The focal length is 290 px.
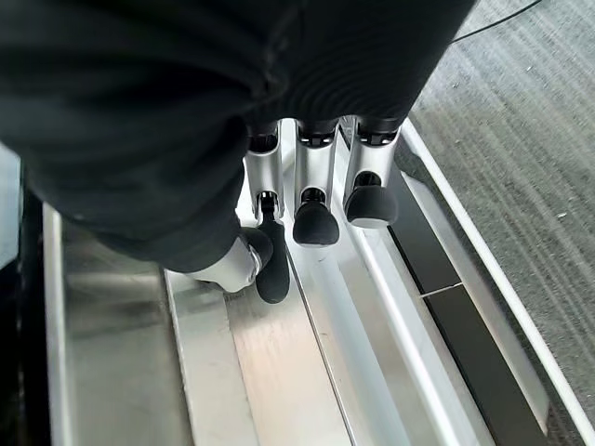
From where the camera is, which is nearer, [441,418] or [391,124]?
[391,124]

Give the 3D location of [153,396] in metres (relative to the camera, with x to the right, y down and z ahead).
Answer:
(-0.046, 0.056, 0.104)

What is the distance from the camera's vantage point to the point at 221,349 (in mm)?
112

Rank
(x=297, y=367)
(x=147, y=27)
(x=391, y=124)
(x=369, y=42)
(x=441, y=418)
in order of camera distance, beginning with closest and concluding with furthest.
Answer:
(x=147, y=27), (x=369, y=42), (x=391, y=124), (x=297, y=367), (x=441, y=418)

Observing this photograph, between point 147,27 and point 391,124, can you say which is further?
point 391,124

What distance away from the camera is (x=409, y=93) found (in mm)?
81

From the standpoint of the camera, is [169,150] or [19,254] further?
[19,254]

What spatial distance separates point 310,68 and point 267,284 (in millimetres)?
88

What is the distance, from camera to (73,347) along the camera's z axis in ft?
0.29

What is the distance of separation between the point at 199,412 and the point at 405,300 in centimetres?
12.2

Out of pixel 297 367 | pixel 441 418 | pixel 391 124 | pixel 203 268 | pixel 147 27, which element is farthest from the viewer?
pixel 441 418

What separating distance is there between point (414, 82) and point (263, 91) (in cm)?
4.2

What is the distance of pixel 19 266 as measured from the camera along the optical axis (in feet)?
0.31

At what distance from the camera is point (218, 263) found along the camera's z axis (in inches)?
3.33

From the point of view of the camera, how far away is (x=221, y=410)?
112mm

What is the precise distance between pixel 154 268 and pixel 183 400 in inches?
2.03

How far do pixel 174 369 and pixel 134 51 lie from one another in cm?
10.4

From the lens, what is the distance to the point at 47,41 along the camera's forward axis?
32 millimetres

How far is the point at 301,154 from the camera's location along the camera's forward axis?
5.08 inches

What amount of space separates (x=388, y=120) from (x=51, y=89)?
0.09 m

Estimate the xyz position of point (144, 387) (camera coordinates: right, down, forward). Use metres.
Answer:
(-0.049, 0.052, 0.102)

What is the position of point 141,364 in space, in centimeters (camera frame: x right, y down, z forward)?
(-4.9, 4.4, 10.2)

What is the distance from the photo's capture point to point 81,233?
106 mm
